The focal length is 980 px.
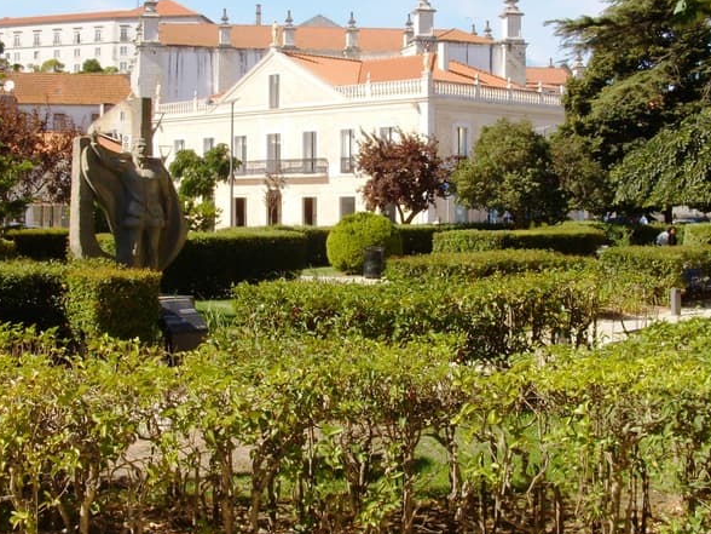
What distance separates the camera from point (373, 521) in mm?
4804

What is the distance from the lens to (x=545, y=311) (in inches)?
437

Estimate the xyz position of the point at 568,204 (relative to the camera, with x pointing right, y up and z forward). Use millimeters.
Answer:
(7309, 2166, 33844)

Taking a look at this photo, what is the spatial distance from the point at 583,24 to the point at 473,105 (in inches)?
534

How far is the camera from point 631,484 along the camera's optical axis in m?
5.18

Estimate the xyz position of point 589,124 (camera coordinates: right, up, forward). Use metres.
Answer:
(7.95, 4.86, 33.45)

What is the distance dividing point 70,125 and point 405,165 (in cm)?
1800

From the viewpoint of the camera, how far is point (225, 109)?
51.0 metres

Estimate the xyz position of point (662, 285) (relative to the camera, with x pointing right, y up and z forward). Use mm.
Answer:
(5868, -338, 19068)

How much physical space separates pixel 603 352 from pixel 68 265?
7.87 meters

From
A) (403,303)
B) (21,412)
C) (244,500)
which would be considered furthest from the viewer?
(403,303)

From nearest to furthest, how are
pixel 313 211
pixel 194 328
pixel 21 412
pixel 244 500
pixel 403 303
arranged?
pixel 21 412
pixel 244 500
pixel 403 303
pixel 194 328
pixel 313 211

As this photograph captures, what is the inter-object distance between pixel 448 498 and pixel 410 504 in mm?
518

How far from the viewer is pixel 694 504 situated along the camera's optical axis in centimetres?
477

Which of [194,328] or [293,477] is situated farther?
[194,328]

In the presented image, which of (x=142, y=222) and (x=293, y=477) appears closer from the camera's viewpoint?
(x=293, y=477)

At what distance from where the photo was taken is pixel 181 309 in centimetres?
1299

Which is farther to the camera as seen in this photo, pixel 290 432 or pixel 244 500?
pixel 244 500

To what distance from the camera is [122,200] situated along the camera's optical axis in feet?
41.6

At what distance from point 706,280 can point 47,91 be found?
61.0m

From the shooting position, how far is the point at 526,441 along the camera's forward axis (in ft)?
16.7

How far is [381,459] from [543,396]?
89cm

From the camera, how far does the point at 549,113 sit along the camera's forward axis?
4848 centimetres
